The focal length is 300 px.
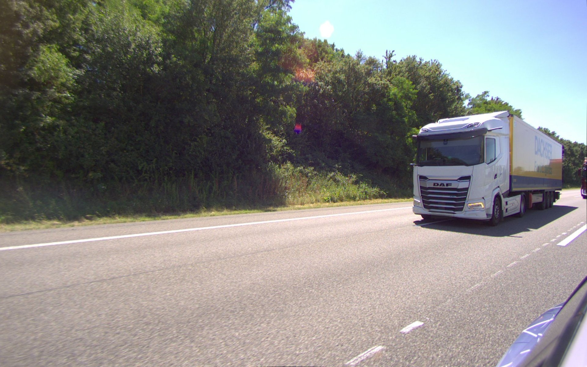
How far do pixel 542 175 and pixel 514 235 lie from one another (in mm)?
9631

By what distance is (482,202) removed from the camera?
9805mm

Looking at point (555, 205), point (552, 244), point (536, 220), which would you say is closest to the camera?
point (552, 244)

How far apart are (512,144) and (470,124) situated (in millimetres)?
2858

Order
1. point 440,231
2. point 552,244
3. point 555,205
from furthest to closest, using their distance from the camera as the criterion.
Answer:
1. point 555,205
2. point 440,231
3. point 552,244

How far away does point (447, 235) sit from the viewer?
326 inches

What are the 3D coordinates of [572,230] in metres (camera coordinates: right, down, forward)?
(8.47, 1.46, 9.10)

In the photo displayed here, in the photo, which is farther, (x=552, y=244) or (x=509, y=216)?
(x=509, y=216)

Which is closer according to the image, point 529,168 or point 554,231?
point 554,231

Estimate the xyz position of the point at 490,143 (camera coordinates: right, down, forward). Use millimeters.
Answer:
(6616, -1168, 10002)

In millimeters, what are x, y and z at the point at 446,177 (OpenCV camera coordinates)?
(5413, -95, 10482)

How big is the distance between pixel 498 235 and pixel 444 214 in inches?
94.6

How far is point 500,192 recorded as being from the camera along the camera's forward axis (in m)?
10.6

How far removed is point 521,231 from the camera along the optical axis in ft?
29.2

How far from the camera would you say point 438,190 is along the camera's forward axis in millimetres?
10752

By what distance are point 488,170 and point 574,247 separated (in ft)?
11.4

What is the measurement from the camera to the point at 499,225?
10186mm

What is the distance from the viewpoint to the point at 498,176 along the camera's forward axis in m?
10.3

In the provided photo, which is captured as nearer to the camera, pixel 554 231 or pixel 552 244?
pixel 552 244

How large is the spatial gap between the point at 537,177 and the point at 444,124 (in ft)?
24.0

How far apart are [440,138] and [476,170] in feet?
5.82

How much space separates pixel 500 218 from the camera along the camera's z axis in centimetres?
1054

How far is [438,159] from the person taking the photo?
36.0 feet
